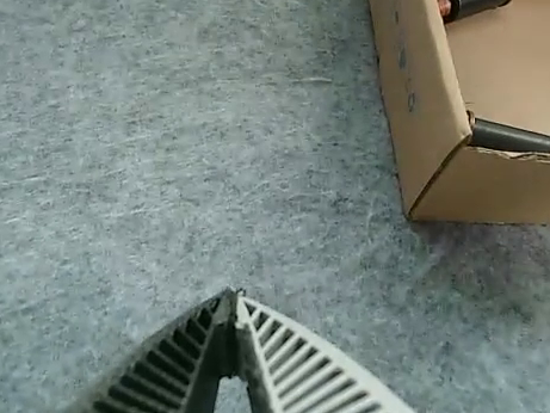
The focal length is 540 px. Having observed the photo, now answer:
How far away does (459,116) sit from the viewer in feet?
0.573

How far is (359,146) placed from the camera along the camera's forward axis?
23.1 cm

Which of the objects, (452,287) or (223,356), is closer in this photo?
(223,356)

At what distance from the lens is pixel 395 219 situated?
0.214 metres

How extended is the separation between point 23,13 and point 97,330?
0.159 metres

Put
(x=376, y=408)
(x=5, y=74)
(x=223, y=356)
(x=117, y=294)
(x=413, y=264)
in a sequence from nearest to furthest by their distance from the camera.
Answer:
(x=376, y=408)
(x=223, y=356)
(x=117, y=294)
(x=413, y=264)
(x=5, y=74)

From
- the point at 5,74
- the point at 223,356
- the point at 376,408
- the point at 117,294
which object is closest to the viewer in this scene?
the point at 376,408

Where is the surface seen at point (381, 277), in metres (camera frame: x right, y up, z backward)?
(0.039, -0.026, -0.199)

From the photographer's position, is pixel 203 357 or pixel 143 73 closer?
pixel 203 357

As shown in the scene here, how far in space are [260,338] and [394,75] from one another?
158 mm

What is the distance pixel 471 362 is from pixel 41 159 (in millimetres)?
176

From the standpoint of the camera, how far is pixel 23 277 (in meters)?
0.182

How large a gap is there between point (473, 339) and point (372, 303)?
0.121 feet

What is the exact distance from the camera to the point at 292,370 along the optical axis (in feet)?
0.324

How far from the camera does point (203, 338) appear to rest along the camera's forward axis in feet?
0.376

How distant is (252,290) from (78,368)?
6.2 centimetres

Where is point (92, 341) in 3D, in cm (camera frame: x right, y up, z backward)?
(-5.9, -4.4, -17.3)

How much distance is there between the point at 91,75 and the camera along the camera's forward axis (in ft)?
0.768

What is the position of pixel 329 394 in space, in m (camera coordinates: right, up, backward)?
(0.009, -0.032, -0.091)

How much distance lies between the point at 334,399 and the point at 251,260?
0.108 meters

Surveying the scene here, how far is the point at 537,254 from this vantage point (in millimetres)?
213

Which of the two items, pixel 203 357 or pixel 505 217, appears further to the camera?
pixel 505 217

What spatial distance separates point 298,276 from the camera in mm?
195
